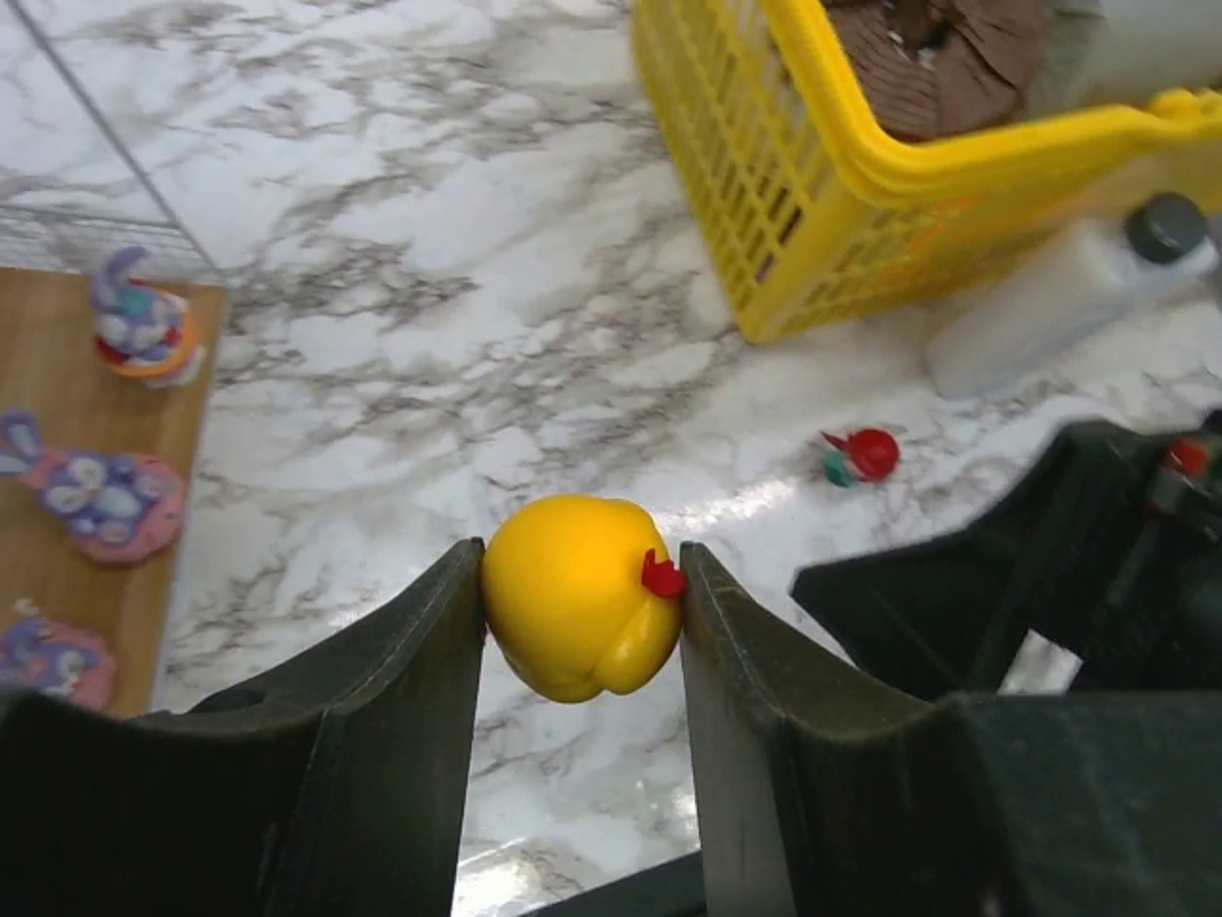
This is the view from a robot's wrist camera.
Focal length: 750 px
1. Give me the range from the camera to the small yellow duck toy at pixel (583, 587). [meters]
roughly 0.130m
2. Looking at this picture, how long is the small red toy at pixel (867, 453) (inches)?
roughly 2.0in
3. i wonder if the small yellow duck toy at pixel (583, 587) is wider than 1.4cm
yes
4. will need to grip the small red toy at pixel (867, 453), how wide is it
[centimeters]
roughly 3.2cm
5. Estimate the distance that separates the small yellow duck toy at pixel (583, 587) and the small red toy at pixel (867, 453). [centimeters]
roughly 36.6cm
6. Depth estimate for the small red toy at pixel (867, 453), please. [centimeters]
roughly 45.8cm
